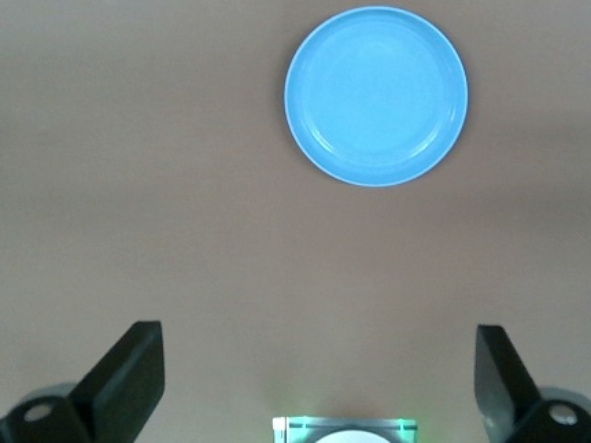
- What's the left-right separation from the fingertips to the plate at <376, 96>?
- Roughly 1.3 in right.
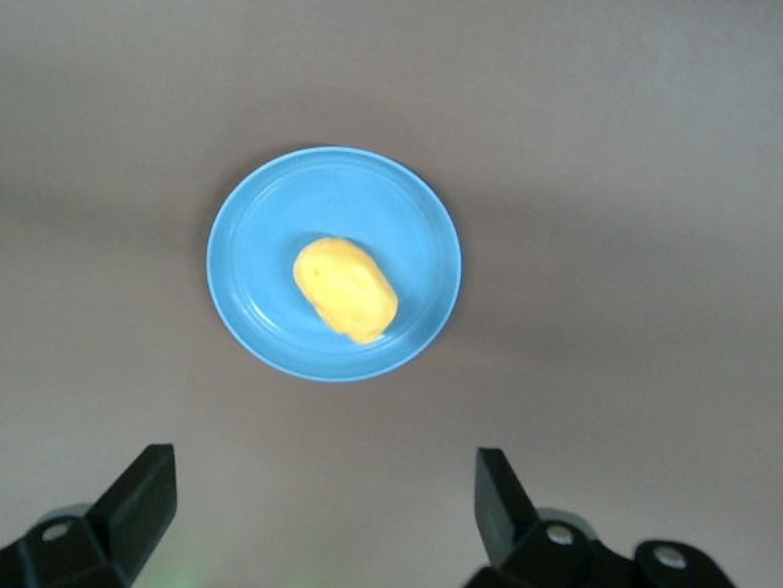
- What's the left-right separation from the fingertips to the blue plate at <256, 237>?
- Roughly 2.8 in left.
